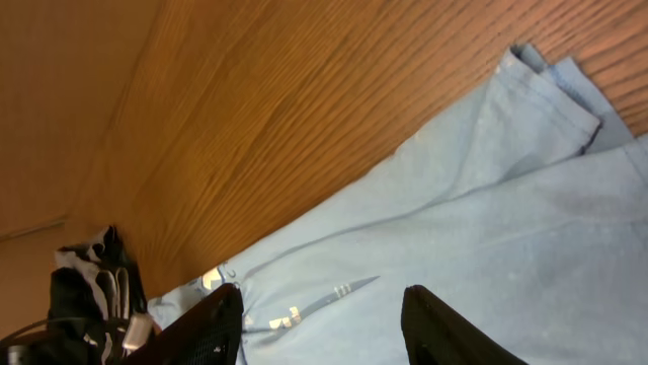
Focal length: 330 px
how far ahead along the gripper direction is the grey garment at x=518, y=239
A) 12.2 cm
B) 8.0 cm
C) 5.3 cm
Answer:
A) 12.2 cm
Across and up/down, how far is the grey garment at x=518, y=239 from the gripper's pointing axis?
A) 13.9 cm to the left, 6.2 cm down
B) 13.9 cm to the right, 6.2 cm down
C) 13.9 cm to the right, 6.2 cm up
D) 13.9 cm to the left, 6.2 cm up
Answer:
B) 13.9 cm to the right, 6.2 cm down
